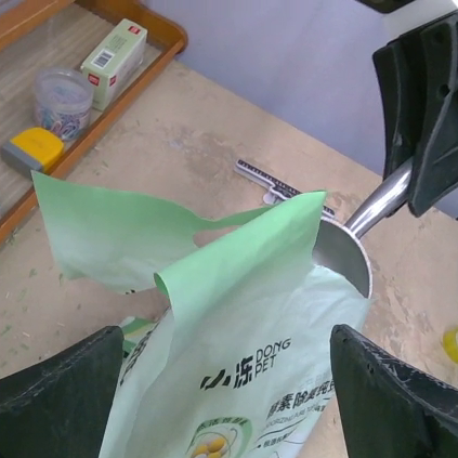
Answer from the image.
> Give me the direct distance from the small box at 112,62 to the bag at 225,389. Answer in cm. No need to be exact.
I get 45 centimetres.
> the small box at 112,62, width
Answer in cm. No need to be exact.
5 centimetres, roughly.
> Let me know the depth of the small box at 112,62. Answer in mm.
That's 488 millimetres.
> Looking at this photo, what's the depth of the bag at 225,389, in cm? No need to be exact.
Somewhere near 19 centimetres.
